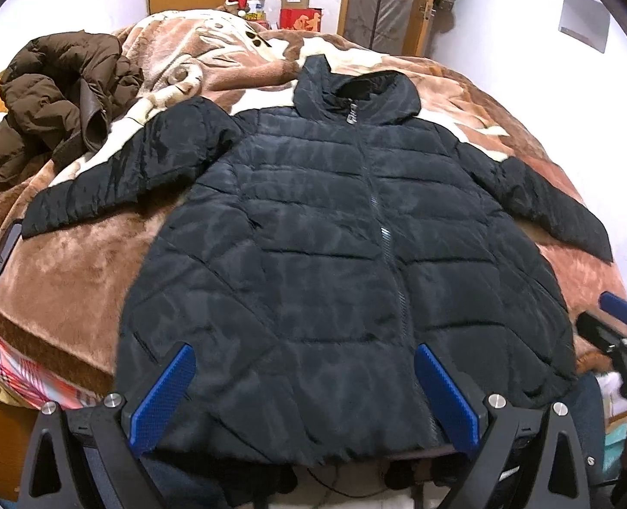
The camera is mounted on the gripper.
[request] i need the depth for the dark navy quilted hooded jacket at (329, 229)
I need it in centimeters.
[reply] 28.1
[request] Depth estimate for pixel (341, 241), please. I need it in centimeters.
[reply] 27.3
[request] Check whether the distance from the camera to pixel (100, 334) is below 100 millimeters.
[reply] No
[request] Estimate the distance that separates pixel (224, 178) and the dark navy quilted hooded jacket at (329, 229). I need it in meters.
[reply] 0.149
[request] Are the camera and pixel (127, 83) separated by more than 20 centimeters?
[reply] Yes
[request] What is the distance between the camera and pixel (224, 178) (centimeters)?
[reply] 31.3
